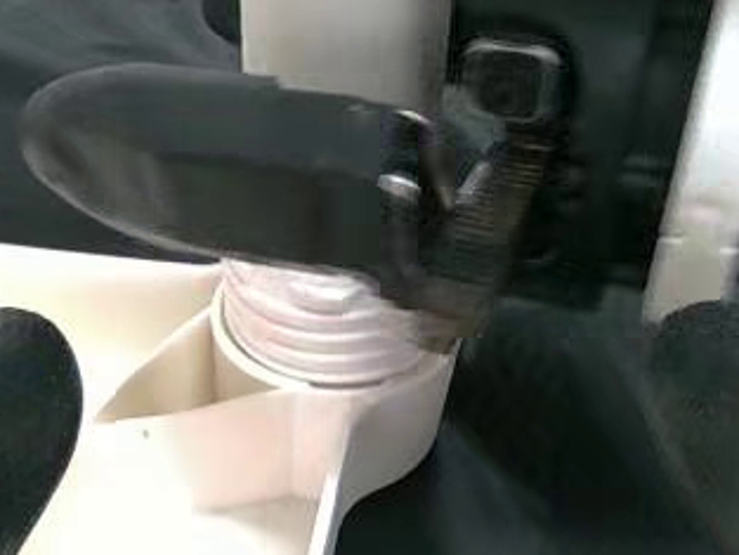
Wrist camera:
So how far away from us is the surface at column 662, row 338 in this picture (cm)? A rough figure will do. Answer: About 10 centimeters.
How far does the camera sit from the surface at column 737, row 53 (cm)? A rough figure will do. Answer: Its depth is about 12 centimeters.
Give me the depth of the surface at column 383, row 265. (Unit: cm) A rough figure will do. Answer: Roughly 12 centimeters from the viewpoint.
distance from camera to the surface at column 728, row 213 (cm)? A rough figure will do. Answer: Maybe 12 centimeters.
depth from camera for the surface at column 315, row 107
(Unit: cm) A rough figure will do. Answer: I'd estimate 12 centimeters.
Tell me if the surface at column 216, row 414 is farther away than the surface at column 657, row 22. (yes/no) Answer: yes
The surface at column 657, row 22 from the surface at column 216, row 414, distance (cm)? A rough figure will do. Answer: Estimated: 12 centimeters.
